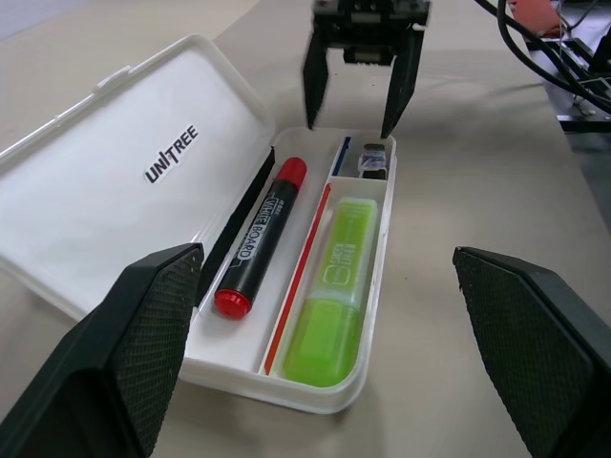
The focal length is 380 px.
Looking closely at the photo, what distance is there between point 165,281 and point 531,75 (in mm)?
365

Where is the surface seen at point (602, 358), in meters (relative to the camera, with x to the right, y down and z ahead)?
(0.045, 0.019, 0.056)

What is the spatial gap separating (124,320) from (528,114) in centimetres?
31.4

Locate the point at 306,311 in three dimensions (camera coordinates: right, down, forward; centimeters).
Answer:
(0.1, 3.2, 15.1)

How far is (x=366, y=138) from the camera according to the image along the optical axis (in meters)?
0.245

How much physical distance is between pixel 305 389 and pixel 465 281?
0.214 feet

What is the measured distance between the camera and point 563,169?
23.3 cm

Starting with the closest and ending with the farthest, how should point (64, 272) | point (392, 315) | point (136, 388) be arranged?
point (136, 388) < point (64, 272) < point (392, 315)

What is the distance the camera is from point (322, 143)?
0.257m

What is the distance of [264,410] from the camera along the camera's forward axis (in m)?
0.146

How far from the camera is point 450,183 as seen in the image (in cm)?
23.0

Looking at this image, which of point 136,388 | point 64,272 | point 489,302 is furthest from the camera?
point 64,272

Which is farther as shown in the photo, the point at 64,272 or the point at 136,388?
the point at 64,272

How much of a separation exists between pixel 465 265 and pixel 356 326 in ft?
0.192

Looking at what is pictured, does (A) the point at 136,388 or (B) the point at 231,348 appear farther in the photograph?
(B) the point at 231,348

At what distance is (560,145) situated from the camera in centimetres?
25.2

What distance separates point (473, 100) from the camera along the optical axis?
30.0 centimetres

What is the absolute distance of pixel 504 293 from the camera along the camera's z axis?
7.9cm

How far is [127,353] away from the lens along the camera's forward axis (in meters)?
0.061

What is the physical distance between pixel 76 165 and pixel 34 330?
0.314 feet

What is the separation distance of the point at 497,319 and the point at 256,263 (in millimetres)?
116

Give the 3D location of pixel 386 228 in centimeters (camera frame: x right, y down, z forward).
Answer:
(4.2, -0.2, 19.7)

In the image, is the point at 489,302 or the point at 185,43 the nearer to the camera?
the point at 489,302
